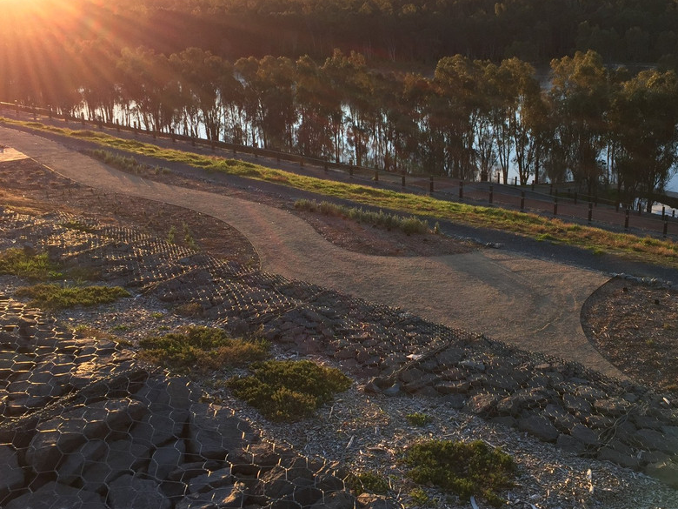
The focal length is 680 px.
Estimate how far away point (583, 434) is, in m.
7.969
